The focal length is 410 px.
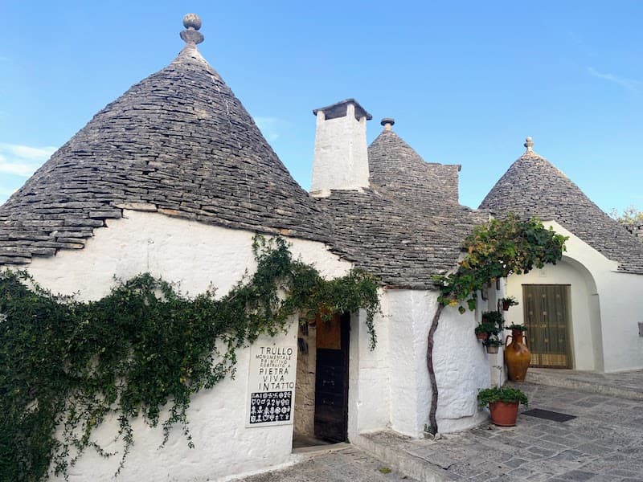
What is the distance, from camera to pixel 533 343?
1210 cm

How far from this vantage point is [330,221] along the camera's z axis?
25.5ft

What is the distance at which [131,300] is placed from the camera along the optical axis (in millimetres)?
4582

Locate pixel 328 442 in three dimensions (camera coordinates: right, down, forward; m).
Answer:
(0.12, 3.42, 6.96)

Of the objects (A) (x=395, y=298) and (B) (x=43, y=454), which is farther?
(A) (x=395, y=298)

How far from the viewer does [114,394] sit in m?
4.40

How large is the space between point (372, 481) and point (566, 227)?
10192 mm

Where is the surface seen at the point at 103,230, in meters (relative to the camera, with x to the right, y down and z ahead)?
(-2.51, -0.12, 4.71)

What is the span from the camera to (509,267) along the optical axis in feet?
22.4

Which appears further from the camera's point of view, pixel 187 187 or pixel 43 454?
pixel 187 187

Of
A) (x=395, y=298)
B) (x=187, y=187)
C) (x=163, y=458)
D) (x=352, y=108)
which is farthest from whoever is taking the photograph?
(x=352, y=108)

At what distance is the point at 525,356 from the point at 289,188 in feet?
23.4

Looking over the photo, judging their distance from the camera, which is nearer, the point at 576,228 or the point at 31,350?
the point at 31,350

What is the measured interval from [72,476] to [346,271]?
4.31 m

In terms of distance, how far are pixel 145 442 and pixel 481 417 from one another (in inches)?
214

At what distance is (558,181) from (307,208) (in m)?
10.7

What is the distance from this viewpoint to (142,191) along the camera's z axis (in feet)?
17.0

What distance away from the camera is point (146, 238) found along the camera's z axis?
496 centimetres

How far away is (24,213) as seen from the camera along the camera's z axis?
492 centimetres

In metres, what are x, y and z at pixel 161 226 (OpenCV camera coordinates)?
(-1.99, -0.17, 5.08)

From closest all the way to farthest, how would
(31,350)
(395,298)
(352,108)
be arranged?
(31,350)
(395,298)
(352,108)

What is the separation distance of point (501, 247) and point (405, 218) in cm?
247

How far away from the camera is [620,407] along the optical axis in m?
7.84
